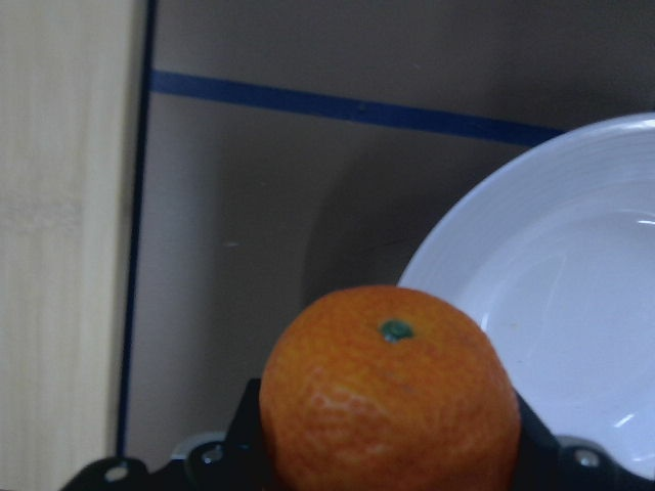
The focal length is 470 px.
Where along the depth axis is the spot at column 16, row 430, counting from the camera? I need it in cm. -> Approximately 26.4 cm
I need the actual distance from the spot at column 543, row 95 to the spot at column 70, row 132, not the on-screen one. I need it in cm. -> Approximately 21.3 cm
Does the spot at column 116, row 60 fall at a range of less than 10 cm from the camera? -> No
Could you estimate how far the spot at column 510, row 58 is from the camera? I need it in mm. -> Approximately 210 mm
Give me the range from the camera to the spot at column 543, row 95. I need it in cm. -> Approximately 21.5 cm
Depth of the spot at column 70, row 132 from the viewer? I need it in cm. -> Approximately 21.0 cm
